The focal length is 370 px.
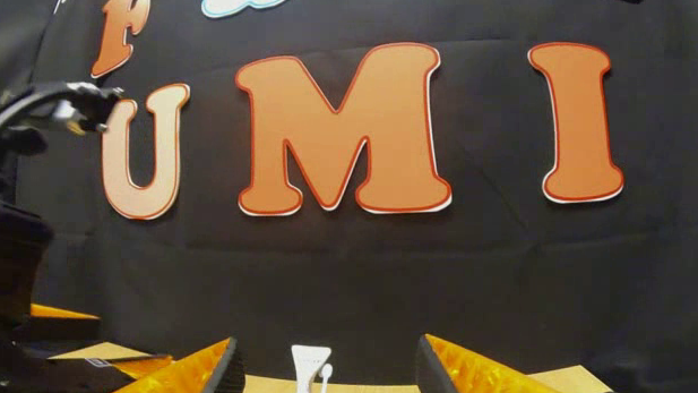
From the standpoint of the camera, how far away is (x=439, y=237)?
1.793 feet

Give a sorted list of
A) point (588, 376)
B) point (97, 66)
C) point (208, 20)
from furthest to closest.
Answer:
point (97, 66) → point (208, 20) → point (588, 376)

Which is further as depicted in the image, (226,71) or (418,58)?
(226,71)

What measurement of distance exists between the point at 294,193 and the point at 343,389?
42.4 centimetres

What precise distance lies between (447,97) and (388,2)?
9.30 inches

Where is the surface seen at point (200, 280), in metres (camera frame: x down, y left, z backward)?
(0.190, 0.289, -0.656)

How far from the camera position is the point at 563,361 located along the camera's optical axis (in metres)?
0.512

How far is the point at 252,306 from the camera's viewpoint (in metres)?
0.633

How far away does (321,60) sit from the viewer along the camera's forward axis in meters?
0.586

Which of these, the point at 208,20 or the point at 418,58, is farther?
the point at 208,20

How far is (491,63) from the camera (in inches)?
20.22

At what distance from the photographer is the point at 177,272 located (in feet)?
2.190

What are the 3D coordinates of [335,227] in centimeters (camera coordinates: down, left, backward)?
(5.6, 2.2, -58.5)

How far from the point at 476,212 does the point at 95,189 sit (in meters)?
0.838

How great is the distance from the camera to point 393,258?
1.862 ft

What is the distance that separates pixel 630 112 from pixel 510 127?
9.08 inches

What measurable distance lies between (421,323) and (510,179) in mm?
300

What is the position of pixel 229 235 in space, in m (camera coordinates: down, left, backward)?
(0.081, 0.217, -0.632)

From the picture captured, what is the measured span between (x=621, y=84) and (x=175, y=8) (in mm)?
952

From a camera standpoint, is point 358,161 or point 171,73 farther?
point 171,73

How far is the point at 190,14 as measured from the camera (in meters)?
0.675

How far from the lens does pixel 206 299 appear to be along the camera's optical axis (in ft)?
2.152

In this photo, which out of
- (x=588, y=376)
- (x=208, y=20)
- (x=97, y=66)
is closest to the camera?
(x=588, y=376)
